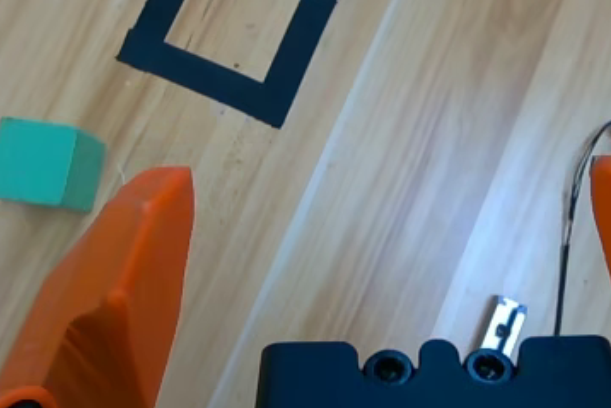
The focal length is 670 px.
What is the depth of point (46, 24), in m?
0.387
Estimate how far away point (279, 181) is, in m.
0.369
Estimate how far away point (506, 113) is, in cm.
37.7
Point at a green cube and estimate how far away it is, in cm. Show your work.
Location: (43, 163)
Endpoints: (39, 204), (53, 123)
Size in pixels = sqrt((53 - 39)**2 + (204 - 123)**2) = 82 px
True size ~ 4.0 cm
Depth = focal length * true size / size in pixels = 670 * 4.0 / 82 = 32.7 cm
